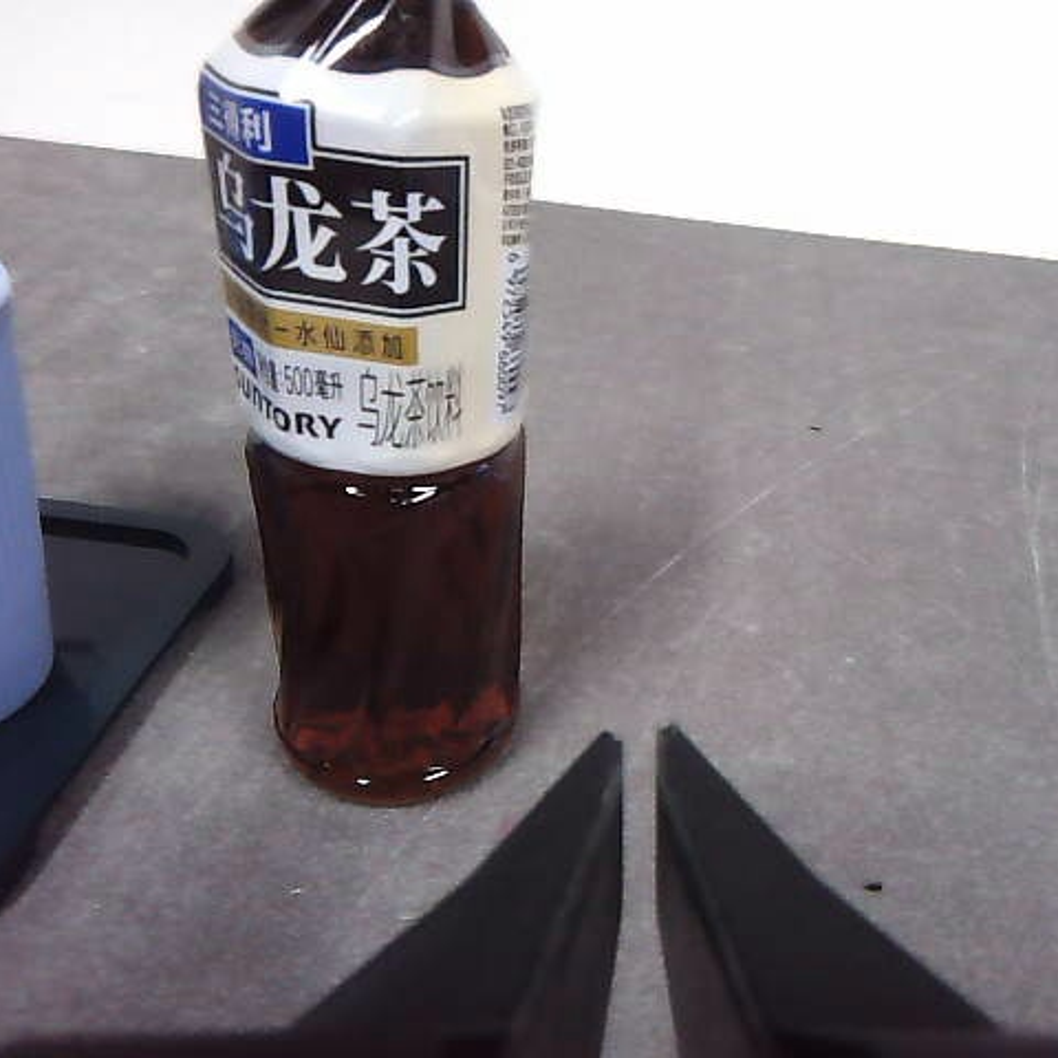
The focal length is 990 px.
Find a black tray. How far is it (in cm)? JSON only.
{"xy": [128, 571], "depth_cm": 31.2}
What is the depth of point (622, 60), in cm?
62.9
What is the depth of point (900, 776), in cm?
27.7
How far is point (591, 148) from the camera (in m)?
0.660
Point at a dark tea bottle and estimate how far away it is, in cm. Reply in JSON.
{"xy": [369, 122], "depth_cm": 16.1}
